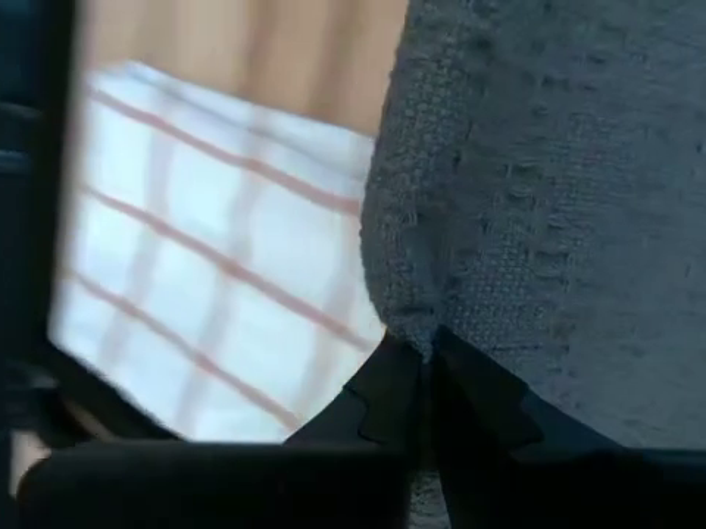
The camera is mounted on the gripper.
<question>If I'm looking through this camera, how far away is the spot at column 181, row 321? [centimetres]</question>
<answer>about 25.8 cm</answer>
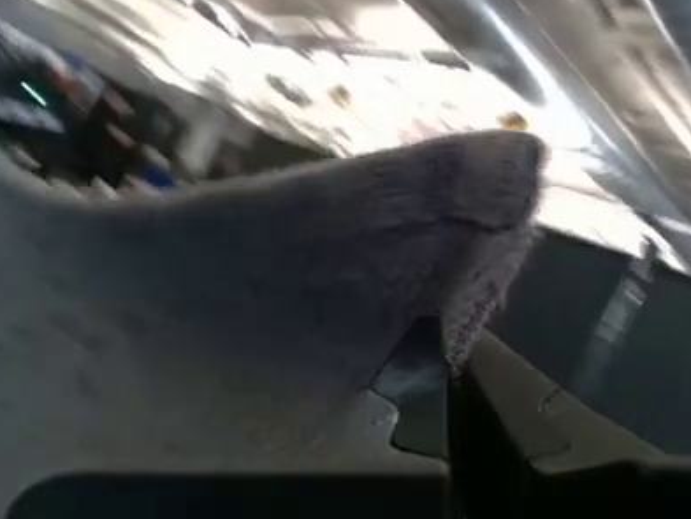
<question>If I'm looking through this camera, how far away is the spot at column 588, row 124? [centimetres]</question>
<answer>about 331.8 cm</answer>
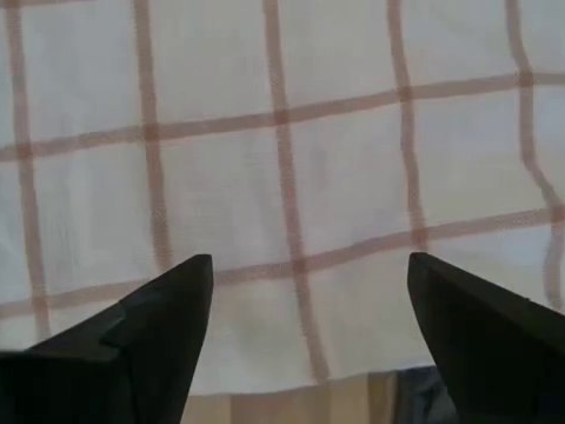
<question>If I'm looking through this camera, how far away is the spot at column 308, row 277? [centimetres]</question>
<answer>about 17.2 cm</answer>
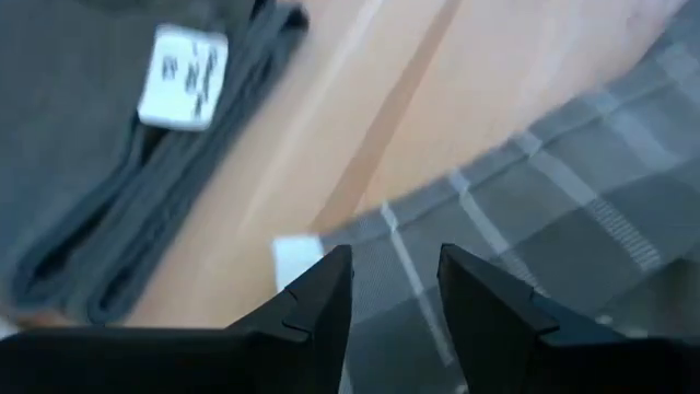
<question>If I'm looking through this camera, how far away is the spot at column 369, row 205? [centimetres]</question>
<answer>about 15.6 cm</answer>
